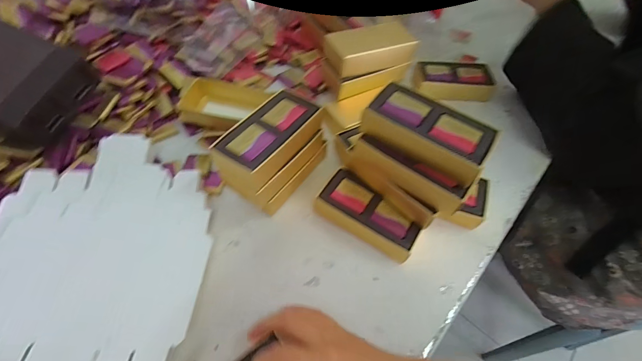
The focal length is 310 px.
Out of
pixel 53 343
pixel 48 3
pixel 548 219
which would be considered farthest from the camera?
pixel 548 219

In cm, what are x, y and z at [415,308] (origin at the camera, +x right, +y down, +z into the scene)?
(9.6, 12.9, 31.3)

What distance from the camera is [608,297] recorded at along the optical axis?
20.33 inches

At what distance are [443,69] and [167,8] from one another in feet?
1.43

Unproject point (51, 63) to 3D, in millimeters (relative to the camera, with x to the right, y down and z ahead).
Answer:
(-301, -131, 345)

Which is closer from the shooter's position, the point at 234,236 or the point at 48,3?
the point at 234,236

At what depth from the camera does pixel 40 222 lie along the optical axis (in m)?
0.30

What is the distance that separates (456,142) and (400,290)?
0.525 ft

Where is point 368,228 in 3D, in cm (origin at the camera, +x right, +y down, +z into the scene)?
(5.1, 5.1, 32.9)

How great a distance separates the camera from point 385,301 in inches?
12.37

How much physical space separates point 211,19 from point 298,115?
27.5cm

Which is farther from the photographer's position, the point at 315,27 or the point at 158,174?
the point at 315,27

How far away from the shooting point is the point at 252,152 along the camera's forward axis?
29.5 centimetres

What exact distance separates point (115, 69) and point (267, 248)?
326 mm

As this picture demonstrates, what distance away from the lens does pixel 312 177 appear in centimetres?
39.4

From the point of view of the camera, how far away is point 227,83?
0.47 m

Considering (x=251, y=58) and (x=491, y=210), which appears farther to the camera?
(x=251, y=58)

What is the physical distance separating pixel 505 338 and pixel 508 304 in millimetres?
126

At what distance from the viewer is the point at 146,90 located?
0.42 m

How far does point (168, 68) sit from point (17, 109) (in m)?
0.18

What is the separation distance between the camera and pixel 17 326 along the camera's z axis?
10.29 inches

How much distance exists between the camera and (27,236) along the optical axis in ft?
0.96

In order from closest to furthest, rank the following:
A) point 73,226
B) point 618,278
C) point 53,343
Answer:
point 53,343 → point 73,226 → point 618,278
